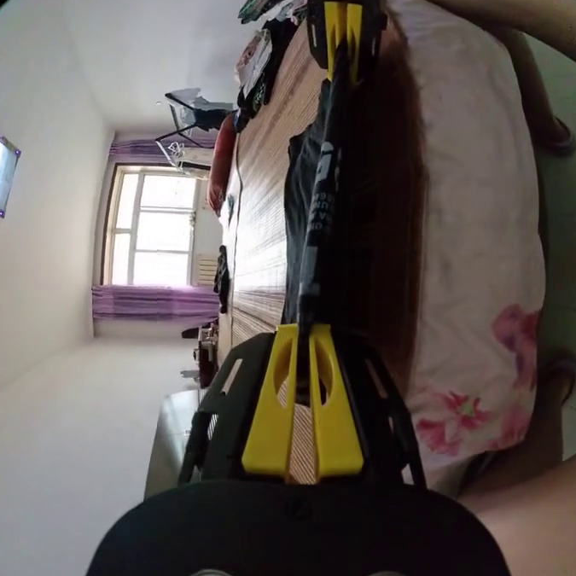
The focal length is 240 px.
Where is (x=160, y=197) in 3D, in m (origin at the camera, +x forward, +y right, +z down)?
(7.354, -4.289, -3.169)

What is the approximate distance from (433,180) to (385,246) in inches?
6.22

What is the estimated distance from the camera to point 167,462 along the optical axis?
2.351 metres

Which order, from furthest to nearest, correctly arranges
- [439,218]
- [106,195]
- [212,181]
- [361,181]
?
[106,195], [212,181], [361,181], [439,218]

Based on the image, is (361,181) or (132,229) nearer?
(361,181)

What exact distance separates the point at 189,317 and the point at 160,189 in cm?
446.5

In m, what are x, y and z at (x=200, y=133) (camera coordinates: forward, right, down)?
(5.698, -2.364, -4.243)

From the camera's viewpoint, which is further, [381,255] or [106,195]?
[106,195]

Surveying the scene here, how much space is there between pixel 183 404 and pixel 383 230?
14.803 feet

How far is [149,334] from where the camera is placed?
7071mm

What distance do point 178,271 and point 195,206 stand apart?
2.245 m

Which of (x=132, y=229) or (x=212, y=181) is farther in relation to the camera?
(x=132, y=229)

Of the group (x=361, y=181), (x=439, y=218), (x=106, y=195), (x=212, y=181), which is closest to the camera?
(x=439, y=218)

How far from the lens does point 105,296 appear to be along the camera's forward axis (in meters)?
6.672

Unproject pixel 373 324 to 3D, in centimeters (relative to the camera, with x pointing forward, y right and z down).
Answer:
(46.6, 17.3, 7.1)

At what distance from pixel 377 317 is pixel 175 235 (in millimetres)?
8351

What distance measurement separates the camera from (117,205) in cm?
697.7

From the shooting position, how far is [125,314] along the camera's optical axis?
6.859m

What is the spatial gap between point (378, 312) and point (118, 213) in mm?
9281

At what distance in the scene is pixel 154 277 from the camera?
741.3 cm

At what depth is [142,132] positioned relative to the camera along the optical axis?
633.3 centimetres

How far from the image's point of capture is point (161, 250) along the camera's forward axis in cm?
747.1

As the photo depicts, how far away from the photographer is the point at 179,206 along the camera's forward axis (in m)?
7.569
